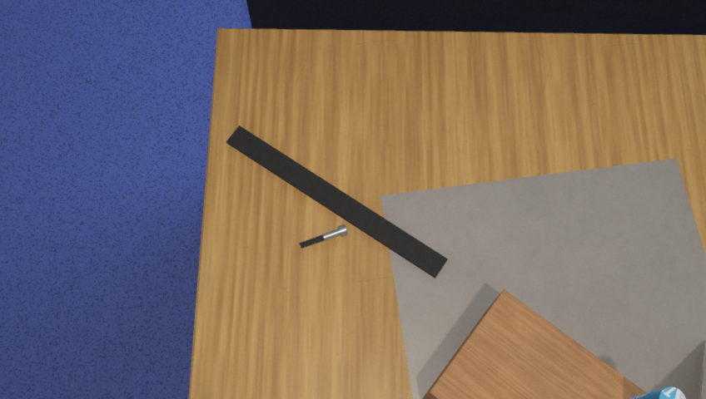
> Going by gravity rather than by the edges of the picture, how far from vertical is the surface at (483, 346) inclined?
~90°
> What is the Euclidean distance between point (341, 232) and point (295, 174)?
~65 mm
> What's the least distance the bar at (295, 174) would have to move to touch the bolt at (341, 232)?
~5 mm
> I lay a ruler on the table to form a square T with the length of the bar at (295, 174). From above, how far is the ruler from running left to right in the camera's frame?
~58°
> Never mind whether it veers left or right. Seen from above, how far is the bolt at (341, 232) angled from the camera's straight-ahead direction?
~68°
